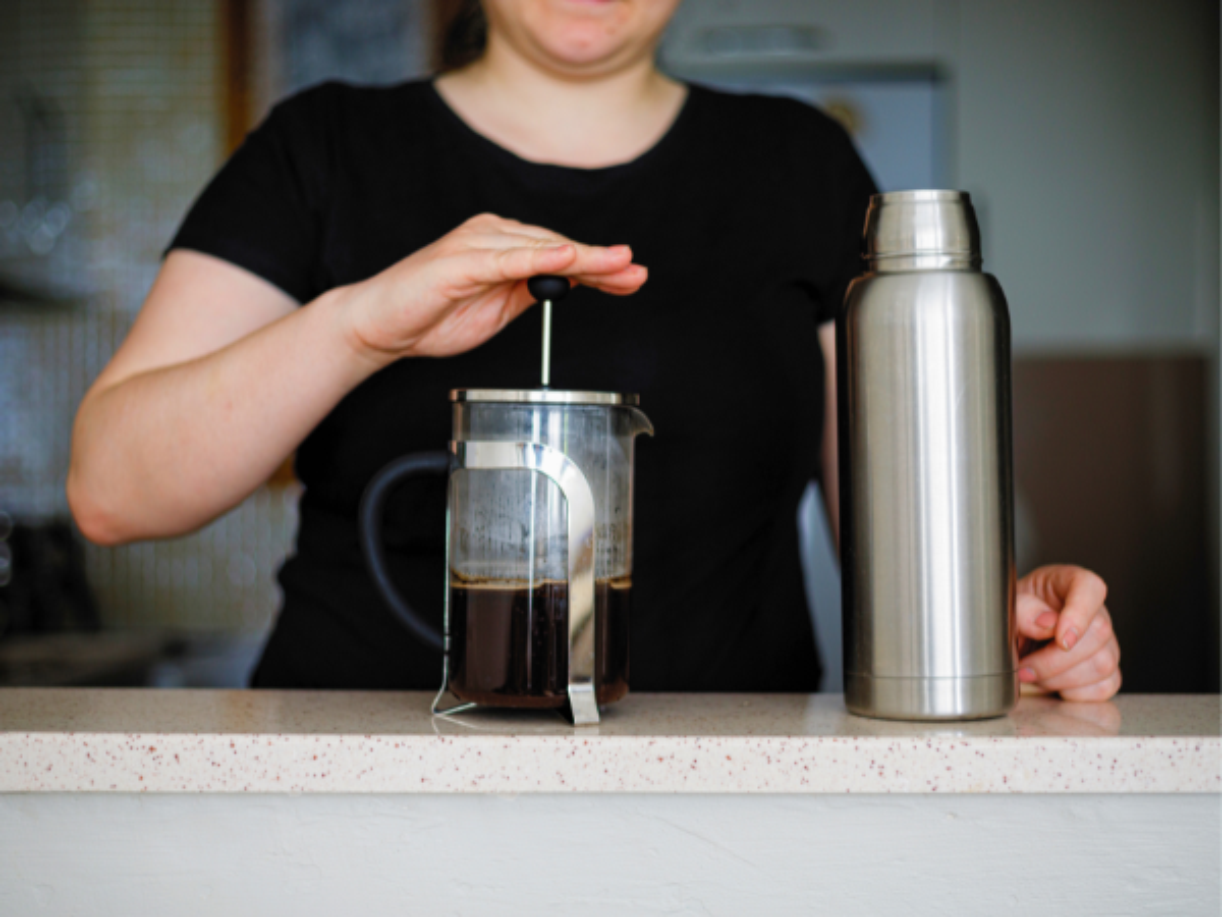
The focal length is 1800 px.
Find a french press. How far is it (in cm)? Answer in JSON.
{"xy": [528, 547], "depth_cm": 91.4}
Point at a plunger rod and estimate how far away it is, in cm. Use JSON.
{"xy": [546, 298], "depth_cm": 93.6}
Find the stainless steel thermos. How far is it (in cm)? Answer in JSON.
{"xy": [927, 469], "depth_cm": 89.9}
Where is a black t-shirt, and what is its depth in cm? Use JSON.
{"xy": [662, 345], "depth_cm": 130.1}
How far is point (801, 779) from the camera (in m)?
0.891
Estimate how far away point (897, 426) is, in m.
0.903
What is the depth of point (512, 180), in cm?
132.7
